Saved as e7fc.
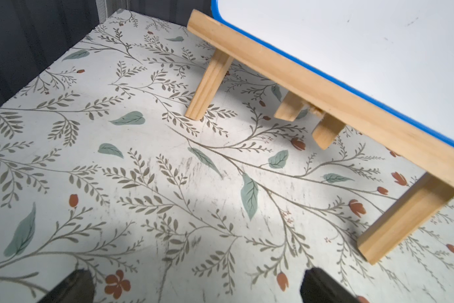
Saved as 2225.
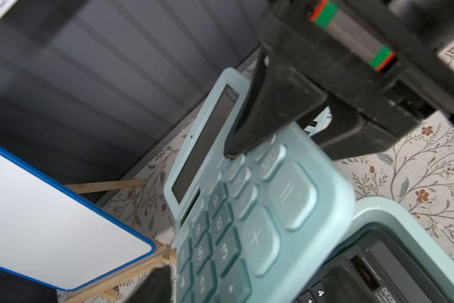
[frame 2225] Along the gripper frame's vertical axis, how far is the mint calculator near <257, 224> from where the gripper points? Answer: 1.8 cm up
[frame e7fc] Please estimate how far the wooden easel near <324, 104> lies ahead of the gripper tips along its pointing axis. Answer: 7.9 cm
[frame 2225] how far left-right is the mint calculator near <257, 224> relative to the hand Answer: 0.4 cm to the right
